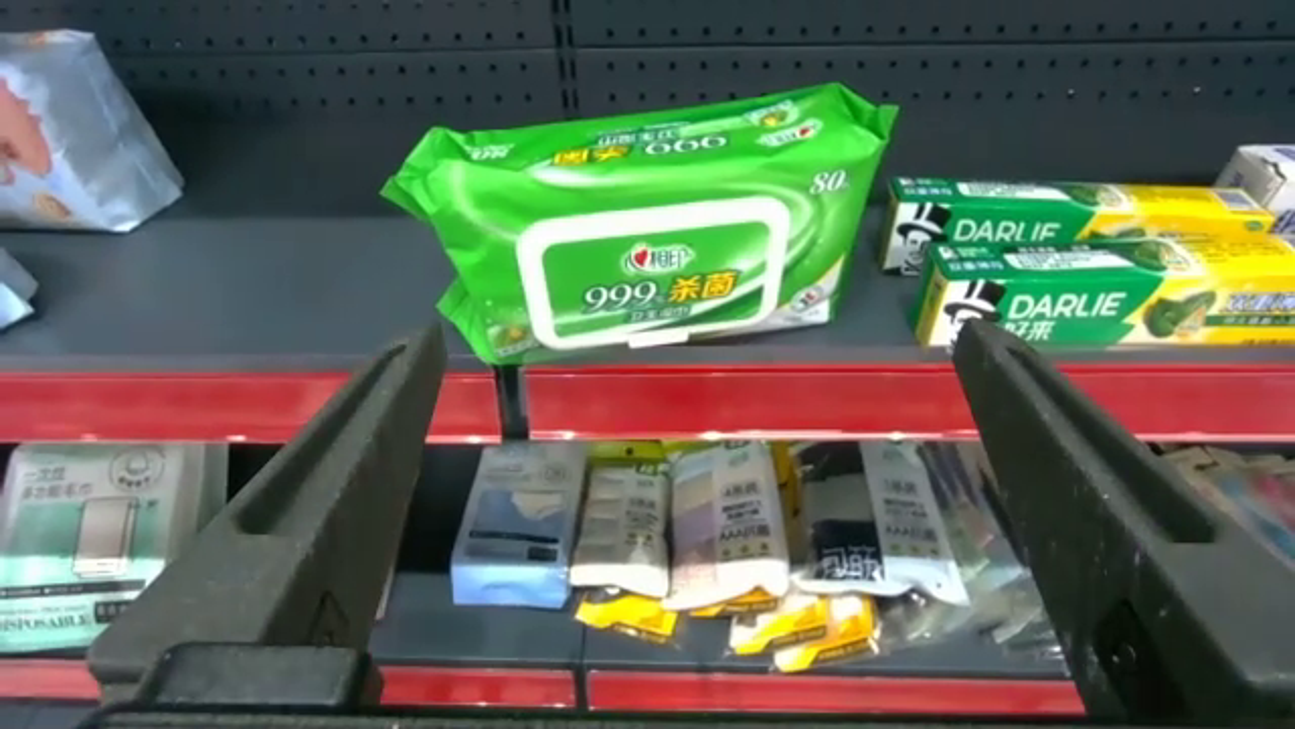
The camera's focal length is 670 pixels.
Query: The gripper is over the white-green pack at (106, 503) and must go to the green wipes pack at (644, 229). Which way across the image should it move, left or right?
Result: right
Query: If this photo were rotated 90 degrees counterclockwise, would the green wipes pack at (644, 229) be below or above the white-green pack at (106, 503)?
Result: above
